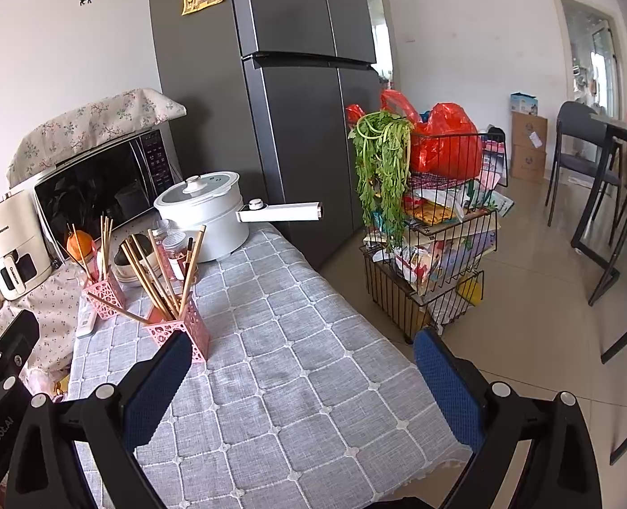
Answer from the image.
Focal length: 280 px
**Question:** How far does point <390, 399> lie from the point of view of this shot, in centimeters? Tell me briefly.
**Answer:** 31.6 cm from the camera.

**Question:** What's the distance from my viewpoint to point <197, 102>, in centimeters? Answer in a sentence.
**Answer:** The camera is 81.1 cm from point <197, 102>.

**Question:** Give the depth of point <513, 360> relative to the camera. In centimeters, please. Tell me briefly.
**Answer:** Looks like 62.4 cm.

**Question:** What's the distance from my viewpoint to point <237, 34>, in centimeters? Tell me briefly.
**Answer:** 57.7 cm or so.

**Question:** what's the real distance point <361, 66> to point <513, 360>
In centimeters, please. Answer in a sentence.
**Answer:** They're about 129.5 cm apart.

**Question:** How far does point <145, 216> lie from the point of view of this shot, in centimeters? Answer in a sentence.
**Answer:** The camera is 77.5 cm from point <145, 216>.

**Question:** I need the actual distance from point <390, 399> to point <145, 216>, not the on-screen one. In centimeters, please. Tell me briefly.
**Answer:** About 85.2 cm.

